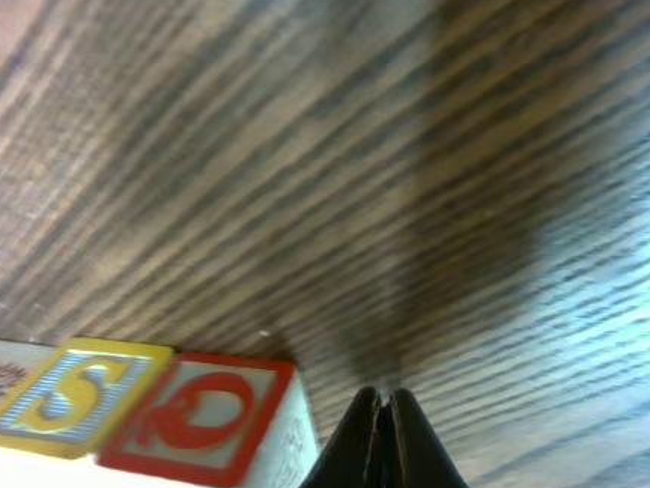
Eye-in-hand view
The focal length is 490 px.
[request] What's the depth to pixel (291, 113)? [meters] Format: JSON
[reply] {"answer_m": 0.077}
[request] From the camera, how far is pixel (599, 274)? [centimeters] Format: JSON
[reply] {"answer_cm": 7.5}
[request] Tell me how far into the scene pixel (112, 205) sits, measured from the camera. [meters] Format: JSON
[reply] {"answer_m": 0.099}
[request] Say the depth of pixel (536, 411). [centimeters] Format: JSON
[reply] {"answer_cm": 9.4}
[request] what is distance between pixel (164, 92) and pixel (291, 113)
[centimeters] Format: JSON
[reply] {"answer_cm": 2.2}
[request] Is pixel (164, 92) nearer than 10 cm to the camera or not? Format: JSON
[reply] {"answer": true}
